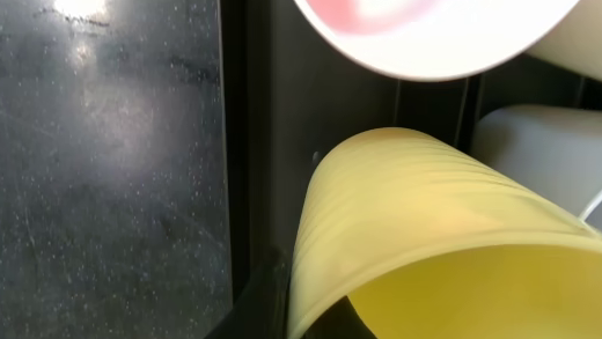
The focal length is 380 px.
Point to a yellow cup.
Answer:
[455,260]

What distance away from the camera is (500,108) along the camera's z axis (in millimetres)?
175

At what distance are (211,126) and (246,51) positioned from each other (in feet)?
0.127

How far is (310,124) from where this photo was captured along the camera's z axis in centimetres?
17.8

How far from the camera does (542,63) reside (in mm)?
170

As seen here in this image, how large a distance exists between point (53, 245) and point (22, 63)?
3.61 inches

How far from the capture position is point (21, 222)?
0.176 meters

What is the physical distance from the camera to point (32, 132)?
161 millimetres

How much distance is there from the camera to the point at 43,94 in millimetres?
156

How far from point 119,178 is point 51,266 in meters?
0.064

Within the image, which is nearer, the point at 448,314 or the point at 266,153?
the point at 448,314

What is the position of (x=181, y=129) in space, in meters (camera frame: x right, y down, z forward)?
(-0.056, -0.019, 0.172)

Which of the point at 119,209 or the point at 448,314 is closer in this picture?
the point at 448,314

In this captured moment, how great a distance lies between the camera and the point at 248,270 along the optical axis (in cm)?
20.3

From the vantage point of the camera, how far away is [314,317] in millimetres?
72

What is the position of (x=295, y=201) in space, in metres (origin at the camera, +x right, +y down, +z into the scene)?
(-0.003, 0.016, 0.192)

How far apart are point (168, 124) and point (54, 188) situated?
0.065 metres

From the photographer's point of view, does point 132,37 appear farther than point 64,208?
No
